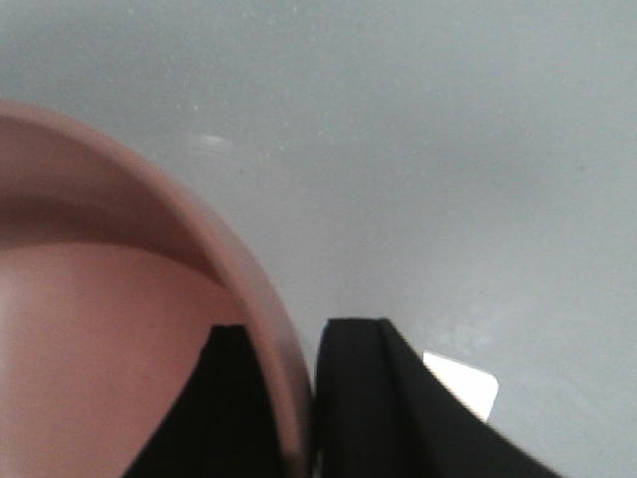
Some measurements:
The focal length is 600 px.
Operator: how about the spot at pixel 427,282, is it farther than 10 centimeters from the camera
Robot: Yep
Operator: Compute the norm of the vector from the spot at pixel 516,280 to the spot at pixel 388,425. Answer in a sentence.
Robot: A straight line from the spot at pixel 516,280 to the spot at pixel 388,425 would be 10.7 centimeters long.
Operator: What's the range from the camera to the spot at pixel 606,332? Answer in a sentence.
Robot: Along the camera's viewing axis, the spot at pixel 606,332 is 18.2 centimeters out.
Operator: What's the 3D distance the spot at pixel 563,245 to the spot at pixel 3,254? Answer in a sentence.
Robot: The spot at pixel 563,245 and the spot at pixel 3,254 are 15.3 centimeters apart.
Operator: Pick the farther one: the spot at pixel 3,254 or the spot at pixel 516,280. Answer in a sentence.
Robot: From the camera's viewpoint, the farther of the spot at pixel 3,254 and the spot at pixel 516,280 is the spot at pixel 516,280.
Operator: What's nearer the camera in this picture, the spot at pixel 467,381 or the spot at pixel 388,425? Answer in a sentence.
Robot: When the spot at pixel 467,381 and the spot at pixel 388,425 are compared by distance to the camera, the closer is the spot at pixel 388,425.
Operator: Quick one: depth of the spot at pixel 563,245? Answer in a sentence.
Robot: Measured from the camera, the spot at pixel 563,245 is 18.0 centimeters away.
